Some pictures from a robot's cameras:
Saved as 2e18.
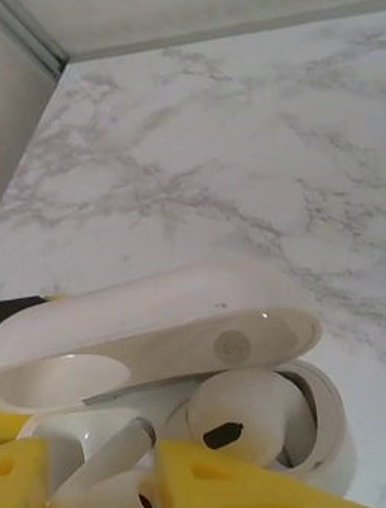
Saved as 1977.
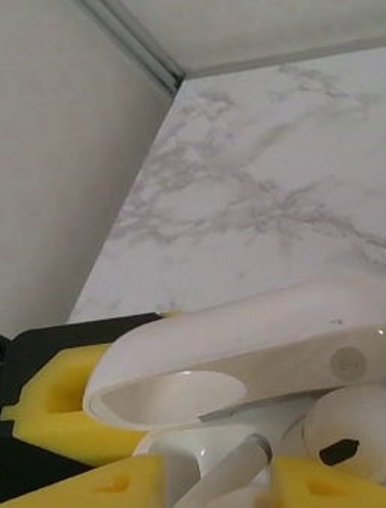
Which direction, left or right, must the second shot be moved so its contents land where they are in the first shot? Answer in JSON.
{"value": "left"}
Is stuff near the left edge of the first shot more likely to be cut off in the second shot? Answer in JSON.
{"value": "no"}
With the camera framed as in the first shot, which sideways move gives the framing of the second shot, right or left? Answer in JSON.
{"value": "left"}
